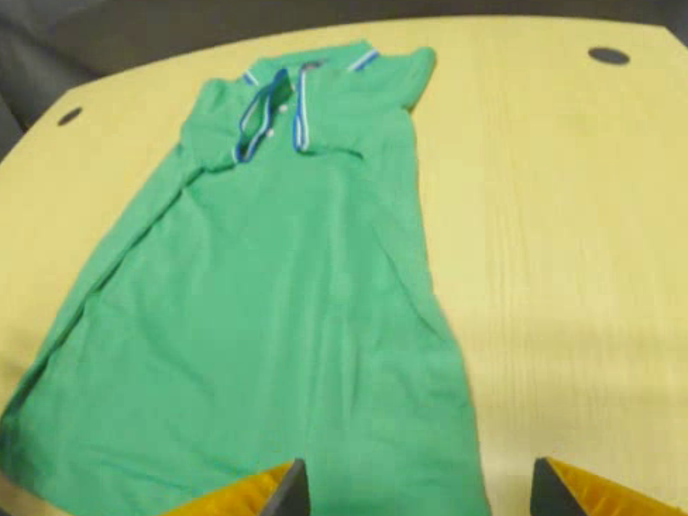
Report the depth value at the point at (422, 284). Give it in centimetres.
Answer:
28.5 centimetres
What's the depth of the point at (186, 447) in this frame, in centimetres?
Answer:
24.4 centimetres
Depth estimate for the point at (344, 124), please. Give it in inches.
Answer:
16.5 inches
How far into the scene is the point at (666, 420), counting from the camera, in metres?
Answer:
0.189 metres
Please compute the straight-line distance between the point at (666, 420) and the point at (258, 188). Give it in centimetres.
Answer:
36.2 centimetres
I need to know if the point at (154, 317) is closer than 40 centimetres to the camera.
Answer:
yes
